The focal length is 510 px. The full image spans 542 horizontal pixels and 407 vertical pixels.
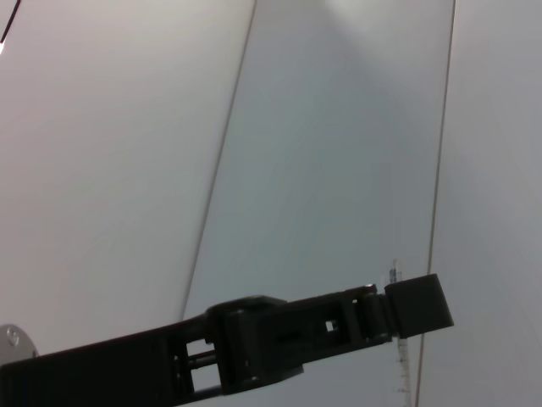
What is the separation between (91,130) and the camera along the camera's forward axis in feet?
2.414

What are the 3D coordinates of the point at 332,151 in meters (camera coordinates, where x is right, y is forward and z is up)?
(0.076, 0.695, 0.073)

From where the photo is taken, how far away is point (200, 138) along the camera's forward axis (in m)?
0.851

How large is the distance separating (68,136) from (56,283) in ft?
0.662

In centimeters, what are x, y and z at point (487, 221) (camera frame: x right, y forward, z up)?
(20.8, 51.0, -1.7)

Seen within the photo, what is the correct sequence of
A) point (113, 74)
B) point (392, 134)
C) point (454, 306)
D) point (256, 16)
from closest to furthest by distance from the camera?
1. point (454, 306)
2. point (392, 134)
3. point (113, 74)
4. point (256, 16)

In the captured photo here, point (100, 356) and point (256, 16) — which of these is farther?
point (256, 16)

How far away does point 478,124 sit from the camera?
1.831ft

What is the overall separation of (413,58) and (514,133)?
18.5 centimetres

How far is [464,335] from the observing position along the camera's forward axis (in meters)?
0.483

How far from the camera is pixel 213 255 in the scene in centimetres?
78.8

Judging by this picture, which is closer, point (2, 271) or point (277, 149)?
point (2, 271)

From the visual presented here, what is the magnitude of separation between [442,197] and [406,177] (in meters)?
0.056

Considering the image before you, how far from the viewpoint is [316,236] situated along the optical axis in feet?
2.157

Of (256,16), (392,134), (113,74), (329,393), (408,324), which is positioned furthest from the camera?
(256,16)

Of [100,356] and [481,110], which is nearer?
[100,356]

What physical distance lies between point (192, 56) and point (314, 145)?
0.943ft

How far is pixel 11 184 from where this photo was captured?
667 millimetres

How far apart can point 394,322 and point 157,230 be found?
2.275 ft

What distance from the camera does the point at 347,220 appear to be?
2.071 ft

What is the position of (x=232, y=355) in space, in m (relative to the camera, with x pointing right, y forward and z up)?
(-0.010, 0.113, -0.033)

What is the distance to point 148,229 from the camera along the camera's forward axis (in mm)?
774

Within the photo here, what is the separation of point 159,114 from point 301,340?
2.418ft
